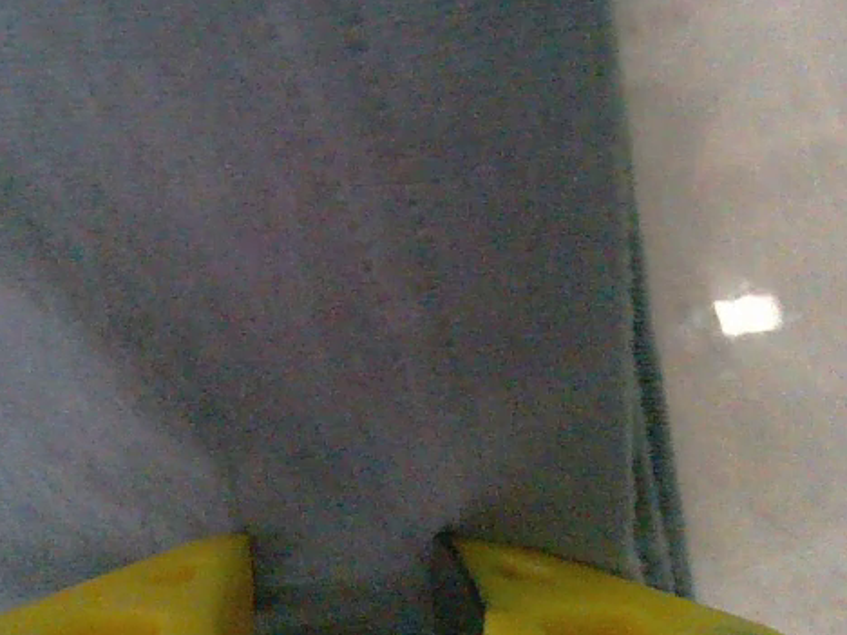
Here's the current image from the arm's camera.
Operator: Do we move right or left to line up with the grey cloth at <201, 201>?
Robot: Left
